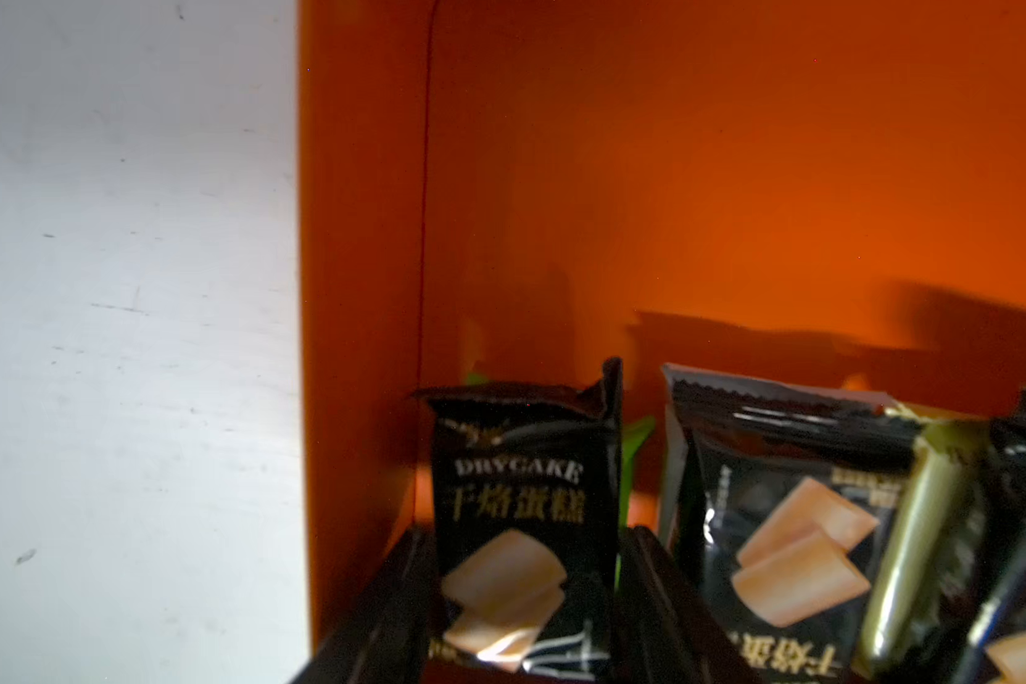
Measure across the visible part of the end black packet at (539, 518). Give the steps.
Real size ≈ 3.8 cm
Endpoints: (435, 518), (617, 518)
Apparent size = 617 - 435 = 182 px
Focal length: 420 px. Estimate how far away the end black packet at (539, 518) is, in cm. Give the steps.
Depth = focal length · real size / apparent size = 420 · 3.8 / 182 = 8.8 cm
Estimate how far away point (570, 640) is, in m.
0.09
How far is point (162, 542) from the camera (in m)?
0.14
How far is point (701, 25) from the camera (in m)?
0.10
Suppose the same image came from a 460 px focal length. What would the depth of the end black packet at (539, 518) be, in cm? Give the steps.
Depth = focal length · real size / apparent size = 460 · 3.8 / 182 = 9.6 cm
